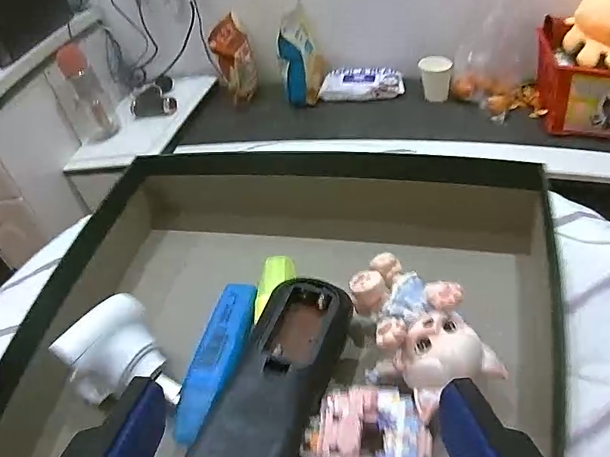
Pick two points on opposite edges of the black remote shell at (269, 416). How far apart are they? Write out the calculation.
Actual span ~ 4.4 cm
Edge pixels: (219, 390), (305, 435)
Apparent span = sqrt((305 - 219)**2 + (435 - 390)**2) = 97 px
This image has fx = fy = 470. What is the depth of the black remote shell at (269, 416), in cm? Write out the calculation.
Distance from the camera = focal length * actual span / apparent span = 470 * 4.4 / 97 = 21.3 cm
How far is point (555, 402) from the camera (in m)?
0.16
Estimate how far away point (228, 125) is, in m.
1.05
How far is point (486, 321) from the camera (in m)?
0.24
